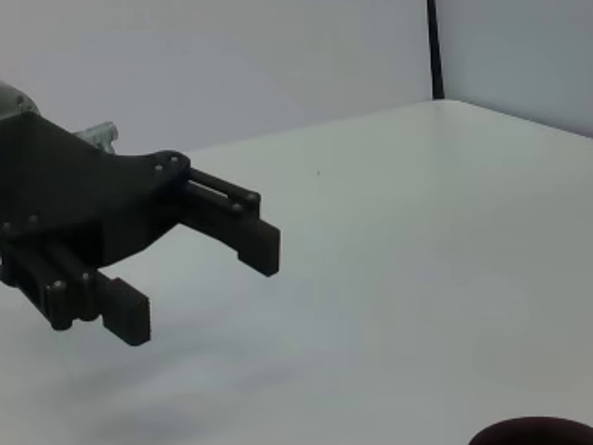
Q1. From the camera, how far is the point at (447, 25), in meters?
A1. Somewhere near 1.004 meters.

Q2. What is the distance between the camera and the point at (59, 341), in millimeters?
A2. Roughly 582 millimeters from the viewpoint.

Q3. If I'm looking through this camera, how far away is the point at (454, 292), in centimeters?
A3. I'd say 58.9 centimeters.

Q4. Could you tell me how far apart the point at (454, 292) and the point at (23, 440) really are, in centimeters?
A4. Estimated: 24.2 centimeters.

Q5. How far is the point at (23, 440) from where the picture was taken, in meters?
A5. 0.480 meters or so.

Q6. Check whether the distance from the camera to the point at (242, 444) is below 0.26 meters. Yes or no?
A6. No.

